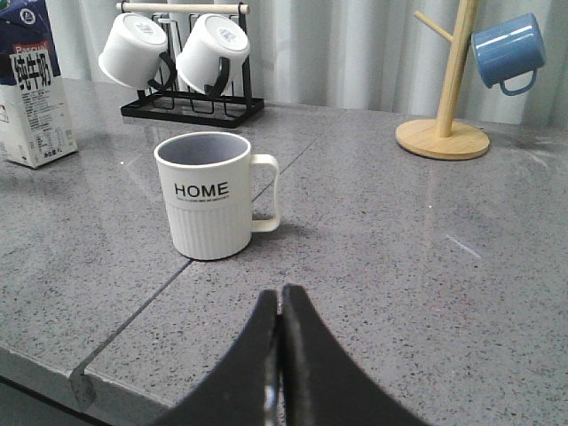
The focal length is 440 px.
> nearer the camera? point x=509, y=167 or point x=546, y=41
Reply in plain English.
From the camera's viewpoint, the closer of point x=509, y=167 and point x=546, y=41 is point x=509, y=167.
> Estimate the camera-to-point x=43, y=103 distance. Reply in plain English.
The estimated depth of point x=43, y=103 from the camera is 56.9 cm.
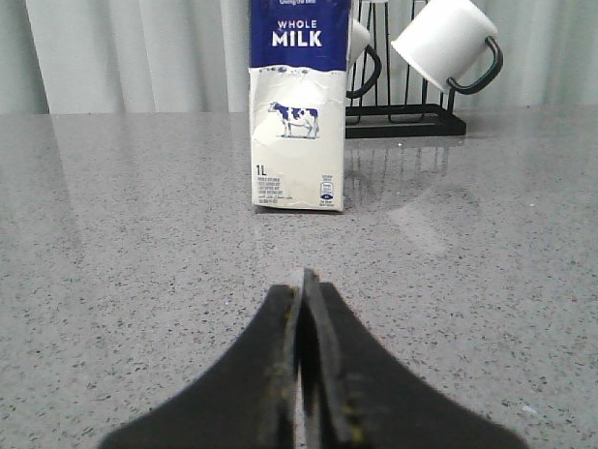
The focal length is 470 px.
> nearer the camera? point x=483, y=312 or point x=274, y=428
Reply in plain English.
From the camera's viewpoint, the closer of point x=483, y=312 and point x=274, y=428 is point x=274, y=428.
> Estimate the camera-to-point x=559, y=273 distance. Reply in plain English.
The estimated depth of point x=559, y=273 from the camera is 29.3 cm.
